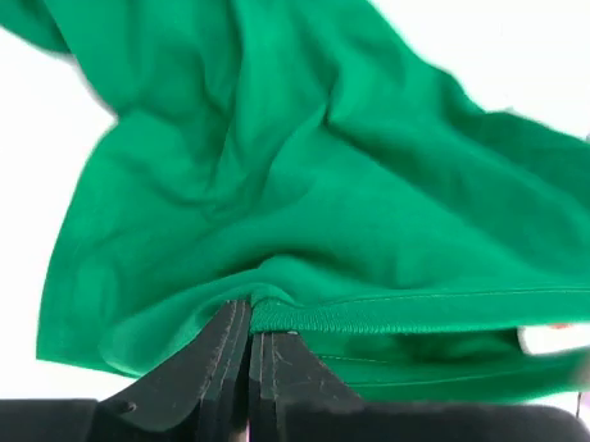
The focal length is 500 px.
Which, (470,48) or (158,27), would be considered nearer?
(158,27)

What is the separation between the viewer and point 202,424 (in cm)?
7.3

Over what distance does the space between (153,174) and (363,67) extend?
163 millimetres

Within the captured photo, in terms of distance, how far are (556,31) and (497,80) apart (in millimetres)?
117

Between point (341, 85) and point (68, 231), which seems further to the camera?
point (341, 85)

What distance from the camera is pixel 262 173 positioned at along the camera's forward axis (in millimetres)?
322

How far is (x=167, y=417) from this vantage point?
64 millimetres

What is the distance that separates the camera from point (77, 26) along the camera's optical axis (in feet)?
0.899

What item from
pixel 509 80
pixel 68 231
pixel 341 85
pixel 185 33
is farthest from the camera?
pixel 509 80

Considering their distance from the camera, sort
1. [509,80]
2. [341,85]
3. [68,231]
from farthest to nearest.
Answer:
1. [509,80]
2. [341,85]
3. [68,231]

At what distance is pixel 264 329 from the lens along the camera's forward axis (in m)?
0.117

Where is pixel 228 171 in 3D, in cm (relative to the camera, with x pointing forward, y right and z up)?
(31.8, -4.2, 3.1)

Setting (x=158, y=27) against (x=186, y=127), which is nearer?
(x=158, y=27)

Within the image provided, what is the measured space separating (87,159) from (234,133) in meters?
0.089

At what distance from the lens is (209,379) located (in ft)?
0.278

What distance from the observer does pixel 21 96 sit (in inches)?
10.73

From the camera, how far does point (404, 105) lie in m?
0.368

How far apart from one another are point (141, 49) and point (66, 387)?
0.693 feet

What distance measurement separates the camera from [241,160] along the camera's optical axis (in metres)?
0.321

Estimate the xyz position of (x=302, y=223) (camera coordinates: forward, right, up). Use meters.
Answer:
(0.303, 0.004, -0.002)

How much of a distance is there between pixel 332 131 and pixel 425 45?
16.2cm

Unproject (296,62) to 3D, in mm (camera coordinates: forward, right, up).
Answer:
(341, 1, 105)

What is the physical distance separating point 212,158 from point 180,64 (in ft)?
0.191
